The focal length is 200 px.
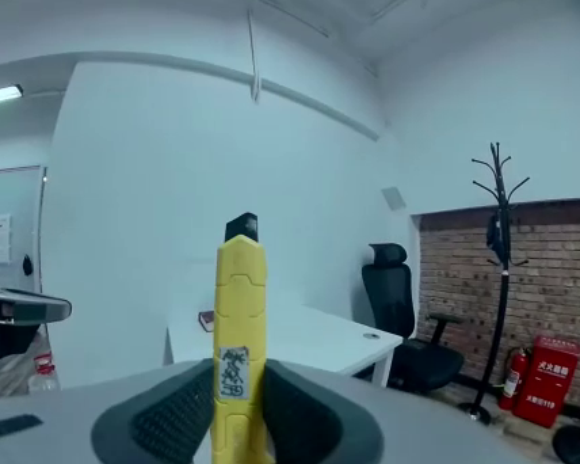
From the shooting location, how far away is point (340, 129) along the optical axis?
1666mm

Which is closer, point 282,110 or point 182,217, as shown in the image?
point 182,217

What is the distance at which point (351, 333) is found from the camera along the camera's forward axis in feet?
2.702

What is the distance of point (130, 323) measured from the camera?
667mm

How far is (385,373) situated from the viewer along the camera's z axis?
746 millimetres

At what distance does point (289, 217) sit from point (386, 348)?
836 mm

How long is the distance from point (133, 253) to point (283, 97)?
136.5 cm

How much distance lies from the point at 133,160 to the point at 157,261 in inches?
19.27

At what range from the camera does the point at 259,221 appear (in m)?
1.115

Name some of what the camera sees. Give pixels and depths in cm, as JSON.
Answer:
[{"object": "yellow utility knife", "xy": [240, 319], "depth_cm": 9.7}]

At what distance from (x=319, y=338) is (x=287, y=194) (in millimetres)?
819

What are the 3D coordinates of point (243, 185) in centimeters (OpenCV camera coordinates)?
(-24.3, -25.5, 108.0)

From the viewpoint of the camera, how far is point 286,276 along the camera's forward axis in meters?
1.186

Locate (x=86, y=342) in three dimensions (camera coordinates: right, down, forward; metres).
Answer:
(-0.865, 0.469, 0.526)

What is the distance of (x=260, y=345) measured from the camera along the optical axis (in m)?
0.095

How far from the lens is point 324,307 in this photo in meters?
1.358

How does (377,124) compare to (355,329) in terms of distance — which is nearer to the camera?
(355,329)

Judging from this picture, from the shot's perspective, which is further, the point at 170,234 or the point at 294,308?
the point at 294,308
